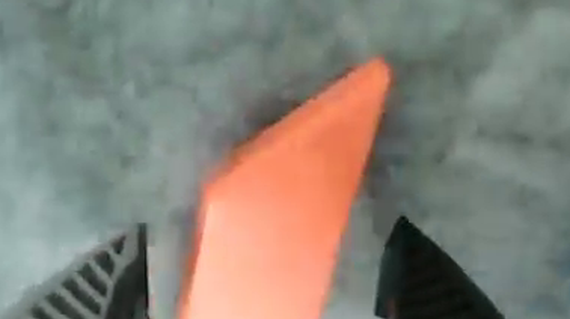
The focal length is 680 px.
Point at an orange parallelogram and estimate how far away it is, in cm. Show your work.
Location: (275, 227)
Edge pixels: (196, 209), (338, 252)
Size in the image = sqrt((338 - 196)^2 + (252 - 209)^2) = 148 px
Real size: about 2.5 cm
Depth = focal length * real size / size in the image = 680 * 2.5 / 148 = 11.5 cm
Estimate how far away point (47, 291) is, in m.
0.10
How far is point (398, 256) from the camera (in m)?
0.11
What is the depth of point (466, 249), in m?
0.13
